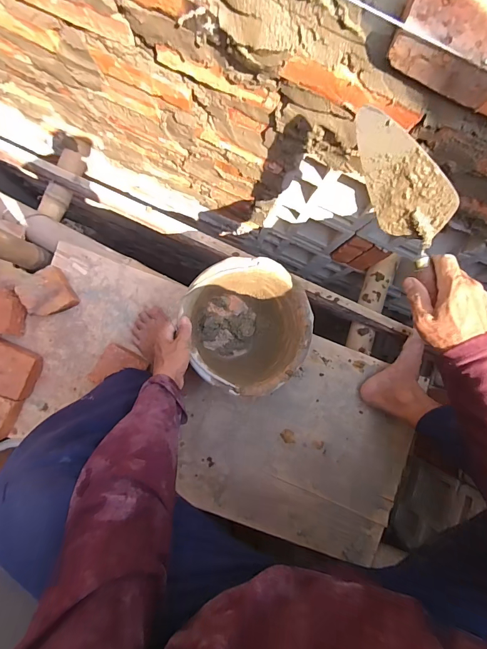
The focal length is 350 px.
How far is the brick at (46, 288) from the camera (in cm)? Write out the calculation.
Opposite edges: (23, 306), (68, 280)
True size ≈ 11.7 cm
Apparent size = √((68 - 23)² + (306 - 280)²) = 52 px
Distance from the camera = focal length × true size / apparent size = 350 × 11.7 / 52 = 78.7 cm
